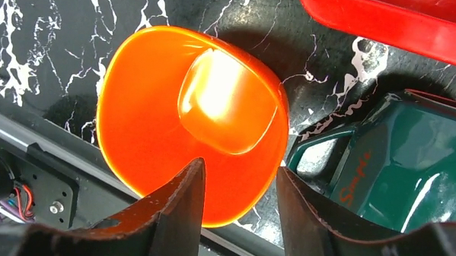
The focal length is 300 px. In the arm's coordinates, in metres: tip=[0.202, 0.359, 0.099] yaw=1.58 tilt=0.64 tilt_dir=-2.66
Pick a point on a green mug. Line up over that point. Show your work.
Green mug: pixel (408, 173)
Spot straight below the gripper: (268, 135)
Gap right in the image ≈ 0.080 m
Gap up in the image ≈ 0.002 m
Image right, in the arm's axes = (cos(yaw), sin(yaw)) = (cos(1.58), sin(1.58)) = (-0.009, 1.000)
Image up, in the arm's axes = (-sin(yaw), cos(yaw)) = (-1.000, -0.009)
Move = gap right * image right + gap up * image up = 0.080 * (-0.009, 1.000) + 0.002 * (-1.000, -0.009) = (-0.003, 0.080) m
Goal = tip + move = (0.202, 0.359) + (-0.003, 0.080) = (0.199, 0.439) m
Distance to move = sqrt((-0.003)^2 + 0.080^2) = 0.080 m
Lined up before the move (within 0.02 m)? 0.080 >= 0.02, so no
